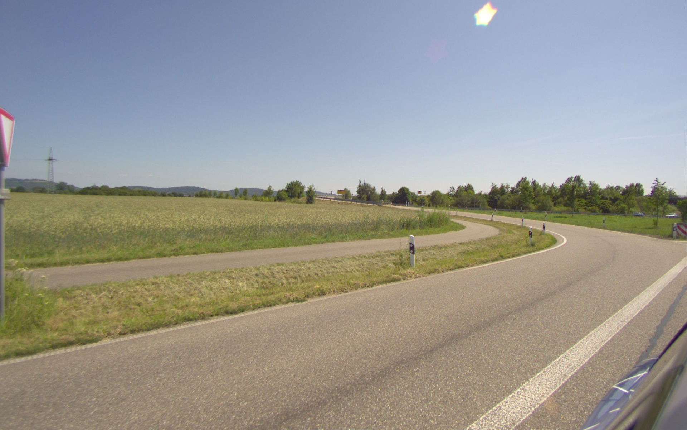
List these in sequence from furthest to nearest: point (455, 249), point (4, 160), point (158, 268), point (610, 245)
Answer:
point (610, 245) > point (455, 249) > point (158, 268) > point (4, 160)

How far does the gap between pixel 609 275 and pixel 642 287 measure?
4.43ft

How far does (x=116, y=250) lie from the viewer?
11118 millimetres

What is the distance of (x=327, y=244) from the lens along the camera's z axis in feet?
47.5

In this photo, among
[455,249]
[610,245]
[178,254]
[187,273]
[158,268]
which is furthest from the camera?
[610,245]

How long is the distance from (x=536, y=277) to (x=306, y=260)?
19.2 ft

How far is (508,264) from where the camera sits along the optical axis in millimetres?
10674

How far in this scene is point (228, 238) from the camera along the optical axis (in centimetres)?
1436

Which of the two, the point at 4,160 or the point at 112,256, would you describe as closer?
the point at 4,160

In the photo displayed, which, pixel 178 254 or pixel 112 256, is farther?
pixel 178 254

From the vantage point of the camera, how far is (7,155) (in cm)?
513

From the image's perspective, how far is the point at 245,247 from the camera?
12.8 m

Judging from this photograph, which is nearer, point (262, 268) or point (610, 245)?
point (262, 268)

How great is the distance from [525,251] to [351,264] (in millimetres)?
7721

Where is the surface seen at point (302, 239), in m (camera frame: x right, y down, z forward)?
(-1.55, 1.17, 15.01)

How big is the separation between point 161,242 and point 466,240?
46.7 feet

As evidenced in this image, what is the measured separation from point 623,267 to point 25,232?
17.1 m

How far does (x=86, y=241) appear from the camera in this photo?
11.2m

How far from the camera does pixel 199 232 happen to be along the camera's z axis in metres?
14.2

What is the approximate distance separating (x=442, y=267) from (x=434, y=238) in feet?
31.9

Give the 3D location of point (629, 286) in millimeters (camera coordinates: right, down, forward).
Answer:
(5992, 1506, 7324)

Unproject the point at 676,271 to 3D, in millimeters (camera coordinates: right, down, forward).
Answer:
(8882, 1529, 9344)

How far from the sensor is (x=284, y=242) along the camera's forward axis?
552 inches
